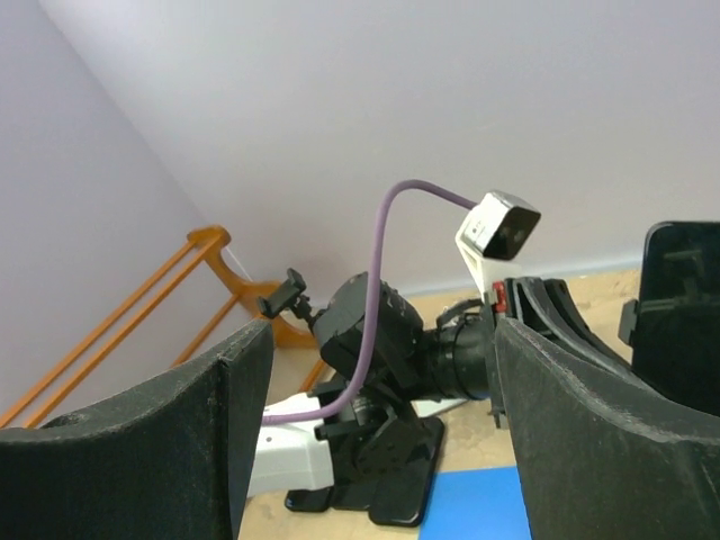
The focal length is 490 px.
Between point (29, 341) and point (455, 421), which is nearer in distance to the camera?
point (455, 421)

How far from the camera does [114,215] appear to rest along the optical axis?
926 millimetres

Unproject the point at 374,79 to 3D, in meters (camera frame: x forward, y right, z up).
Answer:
(0.715, 0.021, 0.278)

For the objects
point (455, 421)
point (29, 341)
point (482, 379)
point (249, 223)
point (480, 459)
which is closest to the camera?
point (482, 379)

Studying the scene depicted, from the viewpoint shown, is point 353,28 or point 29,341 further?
point 29,341

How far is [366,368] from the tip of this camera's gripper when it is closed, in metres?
0.19

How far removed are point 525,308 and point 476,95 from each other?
455 millimetres

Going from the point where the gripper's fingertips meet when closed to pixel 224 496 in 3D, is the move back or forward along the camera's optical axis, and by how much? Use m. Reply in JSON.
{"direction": "back", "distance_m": 0.042}

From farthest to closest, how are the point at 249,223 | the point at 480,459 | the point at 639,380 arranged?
the point at 249,223 → the point at 480,459 → the point at 639,380

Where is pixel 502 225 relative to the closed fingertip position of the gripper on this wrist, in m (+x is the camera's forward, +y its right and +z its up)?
(0.180, 0.090, 0.048)

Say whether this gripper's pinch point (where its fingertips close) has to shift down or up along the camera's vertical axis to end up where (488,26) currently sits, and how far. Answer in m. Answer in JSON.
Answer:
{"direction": "up", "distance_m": 0.325}

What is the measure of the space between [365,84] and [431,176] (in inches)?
6.80

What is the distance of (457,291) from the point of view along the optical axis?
2.939 ft

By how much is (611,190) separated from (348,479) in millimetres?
554

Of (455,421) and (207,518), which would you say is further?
(455,421)

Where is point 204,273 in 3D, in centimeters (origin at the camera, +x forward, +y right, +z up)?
(95.7, -29.8, -0.8)

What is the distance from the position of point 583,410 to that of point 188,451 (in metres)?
0.07

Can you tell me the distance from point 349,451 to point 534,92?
1.704ft

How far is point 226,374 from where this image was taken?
109mm

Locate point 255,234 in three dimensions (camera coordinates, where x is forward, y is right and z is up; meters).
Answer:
(1.045, -0.217, 0.074)

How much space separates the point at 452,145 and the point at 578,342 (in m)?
0.50

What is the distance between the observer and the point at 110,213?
921 mm

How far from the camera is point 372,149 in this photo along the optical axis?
2.605 feet

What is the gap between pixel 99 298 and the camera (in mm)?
881

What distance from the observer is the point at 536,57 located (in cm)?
61.0

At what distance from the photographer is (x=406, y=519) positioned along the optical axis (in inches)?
22.60

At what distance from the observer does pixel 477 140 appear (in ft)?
2.34
